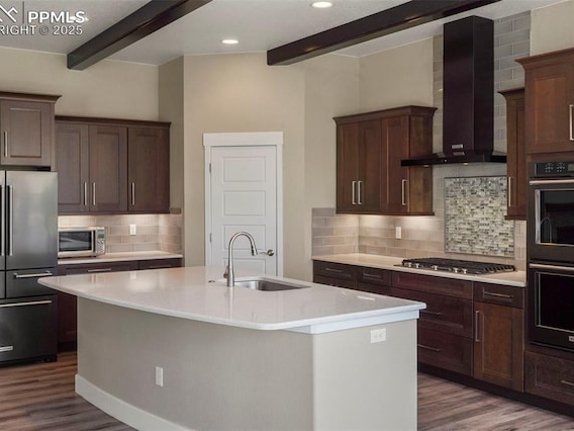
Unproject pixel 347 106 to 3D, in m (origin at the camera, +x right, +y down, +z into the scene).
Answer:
(0.63, -1.15, 7.07)

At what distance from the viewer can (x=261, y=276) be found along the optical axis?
4.73 metres

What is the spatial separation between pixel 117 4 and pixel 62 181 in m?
2.20

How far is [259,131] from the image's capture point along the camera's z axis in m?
6.75

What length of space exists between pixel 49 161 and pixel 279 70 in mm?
2391

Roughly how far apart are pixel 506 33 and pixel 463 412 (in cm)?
303

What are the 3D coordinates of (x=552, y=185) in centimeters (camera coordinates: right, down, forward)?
(182, -20, 460)

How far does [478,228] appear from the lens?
19.0 feet

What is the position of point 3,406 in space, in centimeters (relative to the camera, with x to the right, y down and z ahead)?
(-203, 136, 478)

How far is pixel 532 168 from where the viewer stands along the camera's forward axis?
476 centimetres

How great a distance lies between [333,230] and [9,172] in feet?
10.5

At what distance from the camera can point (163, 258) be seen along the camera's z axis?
6.81 m

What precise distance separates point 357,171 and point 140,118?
7.93ft

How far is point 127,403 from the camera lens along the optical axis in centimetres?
445

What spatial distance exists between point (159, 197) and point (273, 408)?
398 cm

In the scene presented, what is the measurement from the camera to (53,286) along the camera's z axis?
4.42 metres

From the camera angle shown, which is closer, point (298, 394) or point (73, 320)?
point (298, 394)

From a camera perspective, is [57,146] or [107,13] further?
[57,146]

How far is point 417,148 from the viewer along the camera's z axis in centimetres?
619

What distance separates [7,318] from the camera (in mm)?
5853

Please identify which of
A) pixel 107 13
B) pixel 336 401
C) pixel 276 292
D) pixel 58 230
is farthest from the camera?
pixel 58 230

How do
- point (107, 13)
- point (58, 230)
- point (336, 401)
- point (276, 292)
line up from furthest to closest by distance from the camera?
point (58, 230) > point (107, 13) > point (276, 292) > point (336, 401)

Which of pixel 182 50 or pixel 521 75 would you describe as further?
pixel 182 50
